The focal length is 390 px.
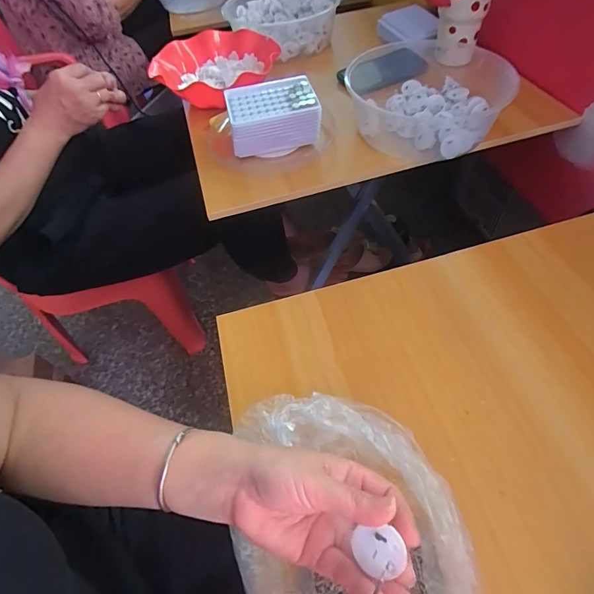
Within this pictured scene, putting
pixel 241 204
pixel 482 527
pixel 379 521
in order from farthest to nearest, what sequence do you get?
pixel 241 204 → pixel 482 527 → pixel 379 521

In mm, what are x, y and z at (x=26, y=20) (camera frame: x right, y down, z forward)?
(-966, -989, 1333)

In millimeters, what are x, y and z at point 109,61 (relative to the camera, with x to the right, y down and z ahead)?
(-639, -802, 1272)

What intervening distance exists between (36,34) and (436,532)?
1823 millimetres

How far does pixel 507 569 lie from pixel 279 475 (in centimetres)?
20.7

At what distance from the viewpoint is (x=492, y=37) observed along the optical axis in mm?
728

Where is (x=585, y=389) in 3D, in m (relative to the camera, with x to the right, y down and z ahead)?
(0.286, 0.091, 0.385)

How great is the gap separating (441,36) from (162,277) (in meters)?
0.834

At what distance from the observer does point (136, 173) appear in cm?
72.6

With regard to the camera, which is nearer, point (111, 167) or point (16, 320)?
point (111, 167)

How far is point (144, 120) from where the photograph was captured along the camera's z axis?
2.714 feet

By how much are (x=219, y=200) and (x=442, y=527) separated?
45.8cm

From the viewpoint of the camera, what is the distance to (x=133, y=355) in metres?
1.078

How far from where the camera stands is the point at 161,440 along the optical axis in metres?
0.296

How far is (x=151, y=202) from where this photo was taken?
0.648 metres

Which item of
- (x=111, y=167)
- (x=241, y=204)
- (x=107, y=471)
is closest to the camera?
(x=107, y=471)

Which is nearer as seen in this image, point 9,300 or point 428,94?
point 428,94

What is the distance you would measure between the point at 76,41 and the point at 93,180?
0.935 meters

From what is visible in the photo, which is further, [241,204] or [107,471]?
[241,204]

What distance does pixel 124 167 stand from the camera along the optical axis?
2.453 feet

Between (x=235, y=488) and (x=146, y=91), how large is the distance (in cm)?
143.8

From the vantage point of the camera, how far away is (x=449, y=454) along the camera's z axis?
36.7cm

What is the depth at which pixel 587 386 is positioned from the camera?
0.388m
